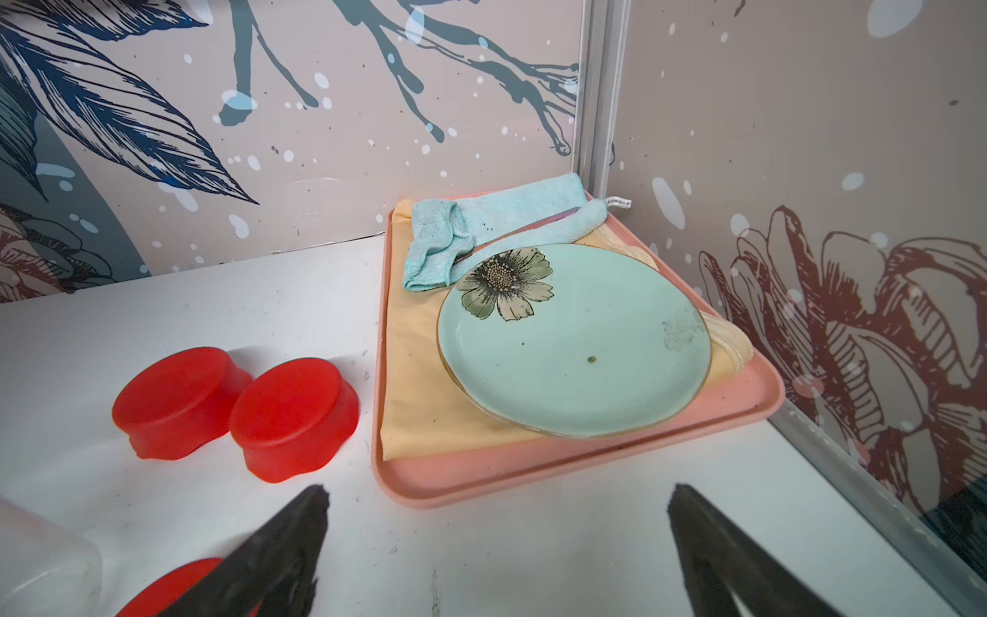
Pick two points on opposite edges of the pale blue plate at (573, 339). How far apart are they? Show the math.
True span: about 19.1 cm
Opposite edges: (441, 309), (707, 373)
Apparent span = sqrt((707 - 441)^2 + (373 - 309)^2) = 274 px
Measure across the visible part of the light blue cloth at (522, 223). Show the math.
True span: about 23.0 cm
Opposite edges: (409, 248), (605, 205)
Apparent span = sqrt((605 - 409)^2 + (248 - 205)^2) = 201 px
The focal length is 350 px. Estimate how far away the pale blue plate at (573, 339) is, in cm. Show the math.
Depth = focal length * true span / apparent span = 350 * 19.1 / 274 = 24.4 cm
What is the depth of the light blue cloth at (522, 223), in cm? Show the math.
Depth = focal length * true span / apparent span = 350 * 23.0 / 201 = 40.0 cm
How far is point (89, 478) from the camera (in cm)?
21.4
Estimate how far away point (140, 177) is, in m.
0.377
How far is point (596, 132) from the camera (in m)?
0.451
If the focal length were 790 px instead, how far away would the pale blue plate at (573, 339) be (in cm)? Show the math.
Depth = focal length * true span / apparent span = 790 * 19.1 / 274 = 55.1 cm
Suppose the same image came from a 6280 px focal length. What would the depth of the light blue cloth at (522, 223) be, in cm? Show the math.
Depth = focal length * true span / apparent span = 6280 * 23.0 / 201 = 718.6 cm
